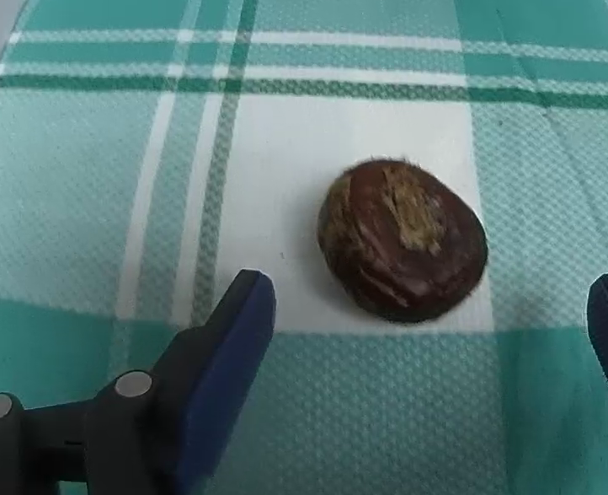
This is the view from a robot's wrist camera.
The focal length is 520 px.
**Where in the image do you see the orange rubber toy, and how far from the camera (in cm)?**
This image doesn't seem to have an orange rubber toy in it.

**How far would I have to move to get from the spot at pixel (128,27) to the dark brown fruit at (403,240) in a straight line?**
About 13.6 centimeters apart.

